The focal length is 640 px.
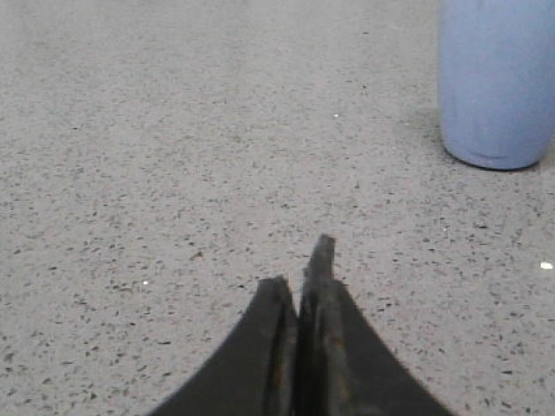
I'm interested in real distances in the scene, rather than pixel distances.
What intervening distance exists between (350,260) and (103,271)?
98 millimetres

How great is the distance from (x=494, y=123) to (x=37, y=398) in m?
0.237

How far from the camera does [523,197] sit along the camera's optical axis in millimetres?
309

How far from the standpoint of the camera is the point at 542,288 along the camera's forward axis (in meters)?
0.245

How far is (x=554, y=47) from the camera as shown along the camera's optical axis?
28.9cm

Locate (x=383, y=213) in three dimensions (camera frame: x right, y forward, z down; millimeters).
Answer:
(49, 297, 2)

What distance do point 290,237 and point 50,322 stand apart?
3.96 inches

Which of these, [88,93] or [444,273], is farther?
[88,93]

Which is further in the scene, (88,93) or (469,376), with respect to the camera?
(88,93)

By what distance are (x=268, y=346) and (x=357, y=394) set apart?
0.017 metres

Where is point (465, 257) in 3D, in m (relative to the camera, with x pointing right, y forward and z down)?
(0.078, 0.264, 0.021)

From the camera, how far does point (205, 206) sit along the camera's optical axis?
0.302 metres

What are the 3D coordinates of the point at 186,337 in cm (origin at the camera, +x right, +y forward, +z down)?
(-3.1, 22.4, 4.4)

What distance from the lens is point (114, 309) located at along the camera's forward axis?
9.34 inches

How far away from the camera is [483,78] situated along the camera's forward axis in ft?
1.001

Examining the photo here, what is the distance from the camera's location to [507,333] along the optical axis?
0.223m

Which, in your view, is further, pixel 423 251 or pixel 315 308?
pixel 423 251

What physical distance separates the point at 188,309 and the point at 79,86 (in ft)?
0.875

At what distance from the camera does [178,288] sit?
0.248 meters

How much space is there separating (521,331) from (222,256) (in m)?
0.119

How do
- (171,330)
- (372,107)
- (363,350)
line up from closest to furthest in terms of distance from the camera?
(363,350), (171,330), (372,107)

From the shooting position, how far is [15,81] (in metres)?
0.458

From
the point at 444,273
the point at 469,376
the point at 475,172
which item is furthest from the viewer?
the point at 475,172
